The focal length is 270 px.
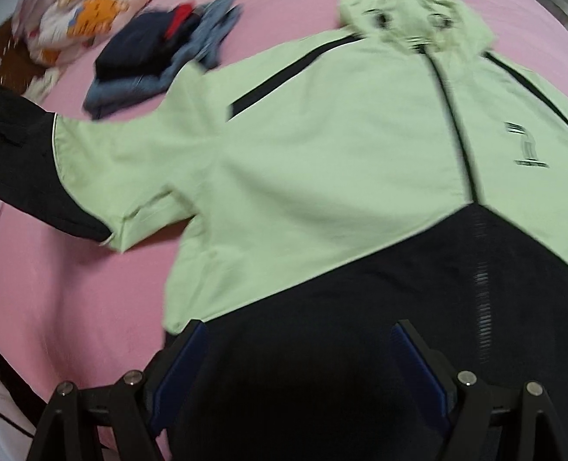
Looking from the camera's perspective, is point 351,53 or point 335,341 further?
point 351,53

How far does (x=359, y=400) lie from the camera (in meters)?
0.167

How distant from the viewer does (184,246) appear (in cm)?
23.1

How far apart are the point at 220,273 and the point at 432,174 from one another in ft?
0.669

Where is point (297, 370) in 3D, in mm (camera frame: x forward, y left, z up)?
(184, -9, -107)

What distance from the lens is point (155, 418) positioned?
60mm

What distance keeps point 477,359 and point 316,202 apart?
0.625ft

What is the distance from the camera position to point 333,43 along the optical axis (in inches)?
10.65

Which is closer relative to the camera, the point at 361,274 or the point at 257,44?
the point at 361,274

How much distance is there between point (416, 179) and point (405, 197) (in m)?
0.022

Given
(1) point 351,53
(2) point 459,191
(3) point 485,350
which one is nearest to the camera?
(3) point 485,350

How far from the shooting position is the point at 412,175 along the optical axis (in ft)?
0.689

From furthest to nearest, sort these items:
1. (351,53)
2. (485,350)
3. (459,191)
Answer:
(351,53) > (459,191) > (485,350)

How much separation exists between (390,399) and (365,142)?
0.722 ft

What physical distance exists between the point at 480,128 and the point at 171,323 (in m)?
0.365

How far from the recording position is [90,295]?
25.1cm

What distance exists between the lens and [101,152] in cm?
30.7

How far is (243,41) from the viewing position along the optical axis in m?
0.334

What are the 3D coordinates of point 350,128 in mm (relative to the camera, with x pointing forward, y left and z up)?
(234, -62, 98)

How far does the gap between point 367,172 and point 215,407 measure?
0.240 m

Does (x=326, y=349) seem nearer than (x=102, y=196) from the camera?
Yes

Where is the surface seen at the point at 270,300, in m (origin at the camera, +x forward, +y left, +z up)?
(0.205, 0.011, -0.055)

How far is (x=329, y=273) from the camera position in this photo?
0.204m
